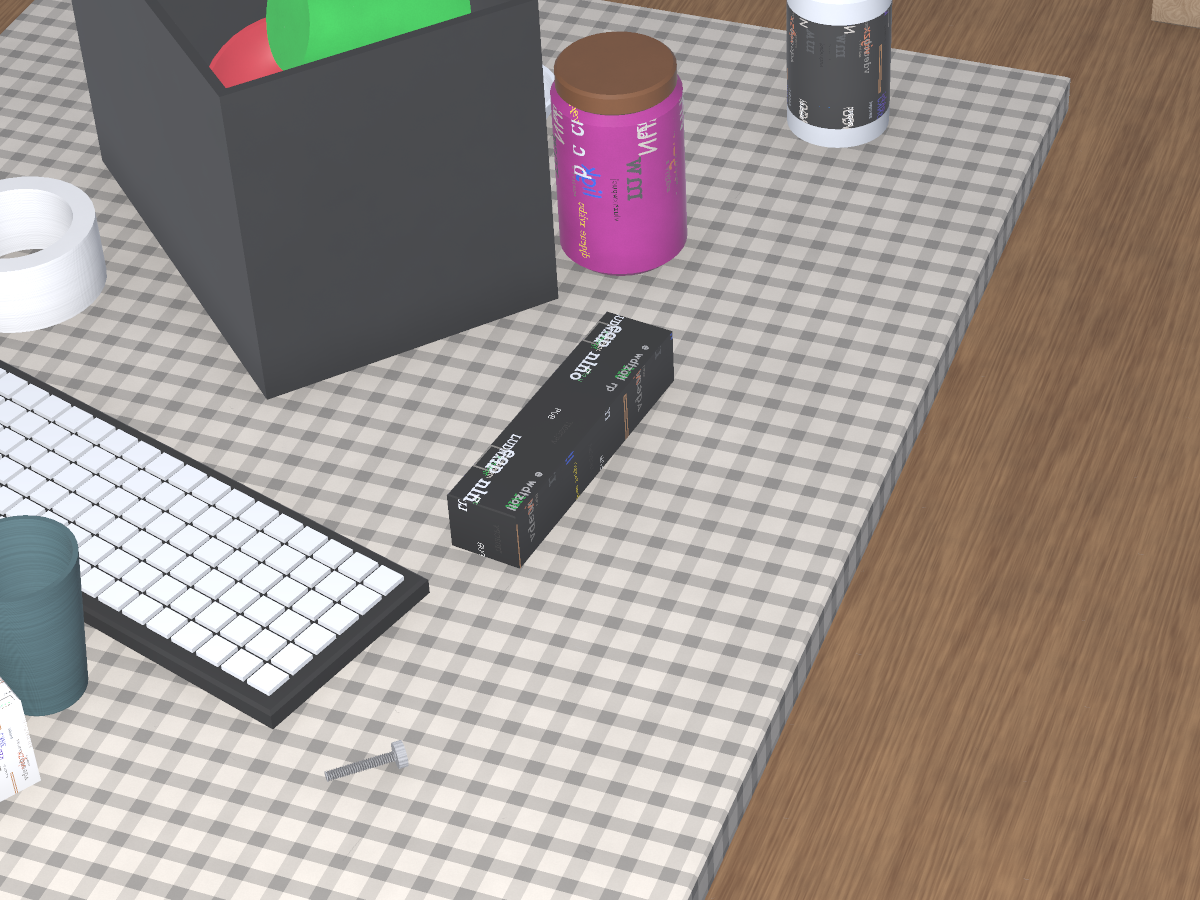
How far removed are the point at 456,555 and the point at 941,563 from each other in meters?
1.232

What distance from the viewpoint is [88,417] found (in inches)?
66.30

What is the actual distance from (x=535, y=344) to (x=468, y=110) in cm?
16.4

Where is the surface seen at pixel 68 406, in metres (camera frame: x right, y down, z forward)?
(-0.321, -0.026, 1.694)

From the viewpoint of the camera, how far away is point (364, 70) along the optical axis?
5.282ft

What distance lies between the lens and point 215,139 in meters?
1.614

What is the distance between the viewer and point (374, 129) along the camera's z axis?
1637 millimetres

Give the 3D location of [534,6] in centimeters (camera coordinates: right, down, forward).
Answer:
(-3.8, -26.0, 164.1)

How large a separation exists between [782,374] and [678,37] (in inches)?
15.45

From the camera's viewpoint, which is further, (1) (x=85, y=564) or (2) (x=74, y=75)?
(2) (x=74, y=75)

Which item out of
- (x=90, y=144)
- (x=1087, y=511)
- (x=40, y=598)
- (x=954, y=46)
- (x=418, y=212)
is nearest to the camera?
(x=40, y=598)

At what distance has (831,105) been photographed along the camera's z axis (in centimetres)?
187.4

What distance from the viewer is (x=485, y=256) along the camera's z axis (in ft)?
5.684

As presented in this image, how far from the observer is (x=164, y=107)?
5.587ft

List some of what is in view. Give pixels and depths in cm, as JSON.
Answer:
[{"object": "jar", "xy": [619, 153], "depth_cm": 172.8}, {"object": "box", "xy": [560, 440], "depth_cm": 161.2}]

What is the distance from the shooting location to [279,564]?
1.576 m

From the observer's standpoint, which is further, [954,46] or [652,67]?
[954,46]

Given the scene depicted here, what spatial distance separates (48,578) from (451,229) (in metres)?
0.347
